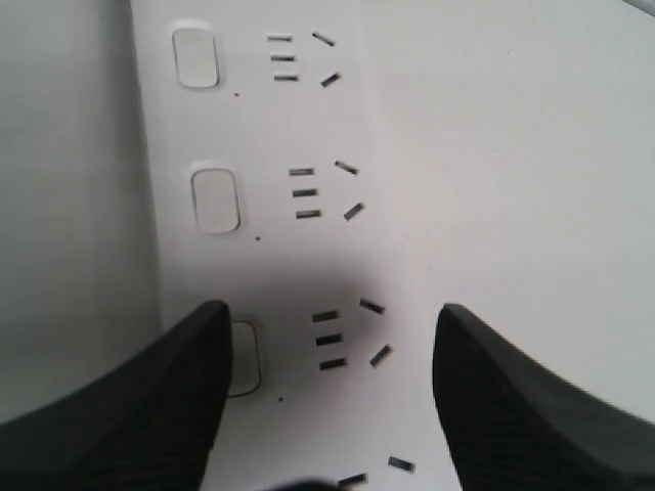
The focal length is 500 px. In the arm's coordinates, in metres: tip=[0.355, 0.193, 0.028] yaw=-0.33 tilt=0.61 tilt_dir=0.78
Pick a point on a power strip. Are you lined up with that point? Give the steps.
Power strip: pixel (253, 86)
Spot straight below the gripper: (309, 357)
Offset right in the image ~ -0.018 m
Offset up in the image ~ 0.078 m
Image right, in the arm's axes = (cos(yaw), sin(yaw)) = (cos(-0.33), sin(-0.33)) = (0.946, -0.324)
Image up, in the arm's axes = (-sin(yaw), cos(yaw)) = (0.324, 0.946)
Move = offset right * image right + offset up * image up = -0.018 * (0.946, -0.324) + 0.078 * (0.324, 0.946) = (0.008, 0.080) m
Target = tip + move = (0.355, 0.193) + (0.008, 0.080) = (0.363, 0.273) m
Distance to move = sqrt(0.008**2 + 0.080**2) = 0.080 m
Lined up (within 0.02 m)? 0.080 >= 0.02, so no
